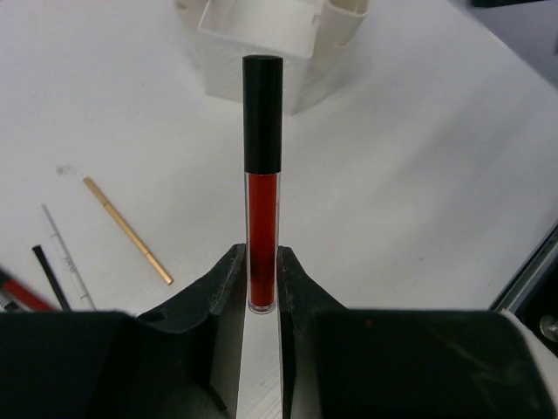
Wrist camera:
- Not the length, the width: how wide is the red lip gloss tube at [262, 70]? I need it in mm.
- ~12 mm
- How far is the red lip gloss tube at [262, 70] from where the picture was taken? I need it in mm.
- ~105 mm
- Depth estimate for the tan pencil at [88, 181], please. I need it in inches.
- ~14.6 in
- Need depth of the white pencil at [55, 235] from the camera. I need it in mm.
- ~352 mm
